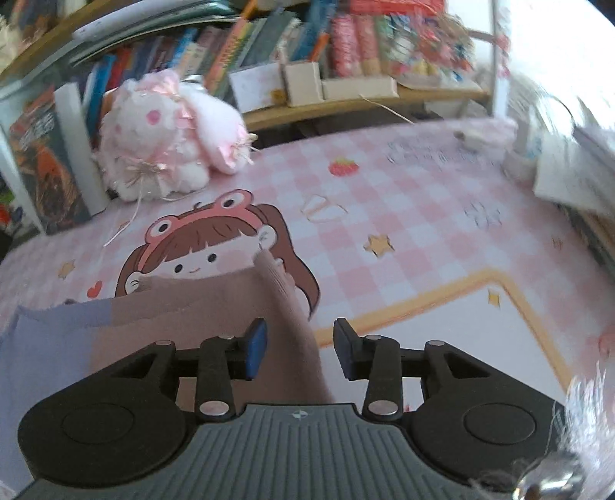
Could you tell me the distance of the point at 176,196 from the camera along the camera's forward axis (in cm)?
36.0

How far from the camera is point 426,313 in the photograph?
0.192m

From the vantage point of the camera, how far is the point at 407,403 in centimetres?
15.0

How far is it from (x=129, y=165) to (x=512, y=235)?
0.463 meters

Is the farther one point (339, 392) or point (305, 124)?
point (305, 124)

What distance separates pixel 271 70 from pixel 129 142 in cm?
24.5

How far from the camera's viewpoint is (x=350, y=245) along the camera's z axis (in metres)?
0.250

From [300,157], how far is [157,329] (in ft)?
0.927

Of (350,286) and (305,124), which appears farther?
(305,124)

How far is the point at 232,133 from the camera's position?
0.337 m

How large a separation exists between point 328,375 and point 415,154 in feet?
1.010

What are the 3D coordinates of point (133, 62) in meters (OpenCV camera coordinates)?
(-0.270, -0.320, 0.337)

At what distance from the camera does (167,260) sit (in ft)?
0.908

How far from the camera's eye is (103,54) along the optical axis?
0.306 metres

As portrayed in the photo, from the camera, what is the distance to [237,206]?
0.319 m

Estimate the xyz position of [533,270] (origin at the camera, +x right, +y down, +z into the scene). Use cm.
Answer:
(21.1, 1.3, 19.3)

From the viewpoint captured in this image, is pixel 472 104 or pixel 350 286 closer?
pixel 350 286
